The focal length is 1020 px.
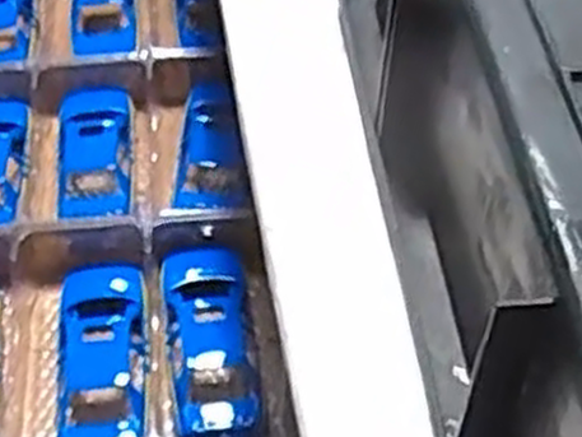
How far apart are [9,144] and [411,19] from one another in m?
0.422

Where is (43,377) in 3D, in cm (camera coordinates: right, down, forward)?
(-14.4, 9.2, 59.6)

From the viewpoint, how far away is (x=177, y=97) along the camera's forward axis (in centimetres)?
74.0

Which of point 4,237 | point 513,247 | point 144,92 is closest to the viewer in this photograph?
point 513,247

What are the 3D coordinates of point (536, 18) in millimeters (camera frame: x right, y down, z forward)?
(68, -56, 283)

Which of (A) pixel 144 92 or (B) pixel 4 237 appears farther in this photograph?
(A) pixel 144 92

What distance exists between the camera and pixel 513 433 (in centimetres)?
26.5

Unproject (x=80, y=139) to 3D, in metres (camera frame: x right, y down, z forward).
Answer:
(-0.140, -0.052, 0.668)

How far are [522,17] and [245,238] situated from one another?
354mm

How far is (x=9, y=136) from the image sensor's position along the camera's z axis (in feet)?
2.229

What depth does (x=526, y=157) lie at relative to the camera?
25.3 centimetres

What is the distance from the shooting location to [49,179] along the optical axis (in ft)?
2.279

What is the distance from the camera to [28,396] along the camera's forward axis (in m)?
0.587

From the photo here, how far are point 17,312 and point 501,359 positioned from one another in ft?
1.395

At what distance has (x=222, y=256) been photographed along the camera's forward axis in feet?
2.050

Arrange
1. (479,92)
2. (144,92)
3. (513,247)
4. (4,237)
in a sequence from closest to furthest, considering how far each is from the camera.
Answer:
(513,247) < (479,92) < (4,237) < (144,92)

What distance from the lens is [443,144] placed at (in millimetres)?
322

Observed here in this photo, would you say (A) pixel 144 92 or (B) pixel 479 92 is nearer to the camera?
(B) pixel 479 92

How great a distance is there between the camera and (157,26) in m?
0.775

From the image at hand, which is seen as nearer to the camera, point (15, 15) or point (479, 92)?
point (479, 92)

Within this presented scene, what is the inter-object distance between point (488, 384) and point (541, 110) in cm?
7.0

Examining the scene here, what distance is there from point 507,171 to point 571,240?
0.033 metres
